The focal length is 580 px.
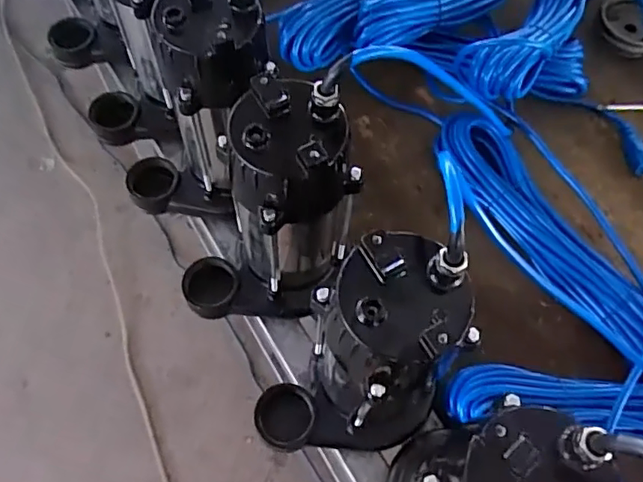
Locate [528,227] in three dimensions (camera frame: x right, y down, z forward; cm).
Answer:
(21.6, -1.4, 60.7)

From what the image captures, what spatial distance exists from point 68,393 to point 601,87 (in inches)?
49.90

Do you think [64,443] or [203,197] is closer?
[203,197]

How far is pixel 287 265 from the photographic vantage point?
55.4cm

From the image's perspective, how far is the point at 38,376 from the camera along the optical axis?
1380 mm

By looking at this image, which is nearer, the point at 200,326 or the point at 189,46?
the point at 189,46

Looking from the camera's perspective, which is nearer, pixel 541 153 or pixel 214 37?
pixel 214 37

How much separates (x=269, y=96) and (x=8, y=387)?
1314 millimetres

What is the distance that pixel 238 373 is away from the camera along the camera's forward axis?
1363 millimetres

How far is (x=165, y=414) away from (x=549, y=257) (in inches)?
40.82

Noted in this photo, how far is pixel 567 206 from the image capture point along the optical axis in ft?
2.12

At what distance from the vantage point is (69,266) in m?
1.53

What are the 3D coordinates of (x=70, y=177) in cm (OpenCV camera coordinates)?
(-71.7, -18.3, 166.1)

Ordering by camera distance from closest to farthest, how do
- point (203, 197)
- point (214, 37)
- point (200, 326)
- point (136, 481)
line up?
point (214, 37)
point (203, 197)
point (136, 481)
point (200, 326)

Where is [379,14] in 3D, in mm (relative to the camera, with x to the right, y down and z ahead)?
(64, -249, 640)

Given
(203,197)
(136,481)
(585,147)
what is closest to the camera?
(203,197)

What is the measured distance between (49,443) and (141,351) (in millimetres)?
279

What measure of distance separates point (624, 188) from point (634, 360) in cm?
23.8

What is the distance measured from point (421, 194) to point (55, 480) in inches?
43.33

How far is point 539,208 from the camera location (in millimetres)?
613

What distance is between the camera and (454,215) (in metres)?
0.33

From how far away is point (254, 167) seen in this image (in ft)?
1.32

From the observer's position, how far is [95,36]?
28.47 inches
